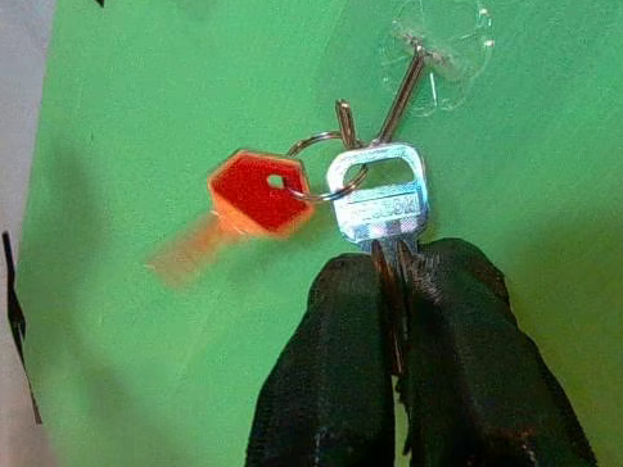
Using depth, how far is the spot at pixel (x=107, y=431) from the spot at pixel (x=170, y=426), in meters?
0.065 meters or so.
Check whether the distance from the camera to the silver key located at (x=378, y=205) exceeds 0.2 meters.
No
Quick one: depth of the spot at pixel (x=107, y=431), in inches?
Looks like 9.7 inches.
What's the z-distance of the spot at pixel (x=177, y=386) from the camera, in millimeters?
I'd say 192 millimeters.
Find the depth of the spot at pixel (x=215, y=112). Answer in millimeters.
Roughly 155 millimeters from the viewpoint.
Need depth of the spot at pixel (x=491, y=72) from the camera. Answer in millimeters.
It's 93 millimeters away.
